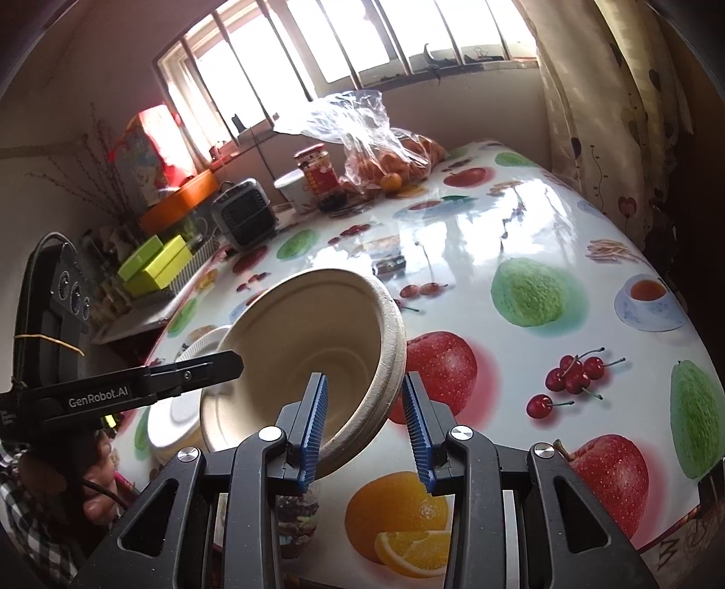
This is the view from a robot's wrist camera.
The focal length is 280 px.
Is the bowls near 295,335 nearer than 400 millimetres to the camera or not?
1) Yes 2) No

1)

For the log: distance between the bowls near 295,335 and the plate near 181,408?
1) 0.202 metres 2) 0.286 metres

1)

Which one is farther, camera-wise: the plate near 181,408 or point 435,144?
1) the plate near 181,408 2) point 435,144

2)

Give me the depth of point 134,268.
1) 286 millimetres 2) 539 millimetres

2)

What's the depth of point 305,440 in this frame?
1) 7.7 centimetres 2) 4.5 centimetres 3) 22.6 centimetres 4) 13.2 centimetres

1)

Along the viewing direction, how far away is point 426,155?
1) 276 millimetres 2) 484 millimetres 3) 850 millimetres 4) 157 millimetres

2)

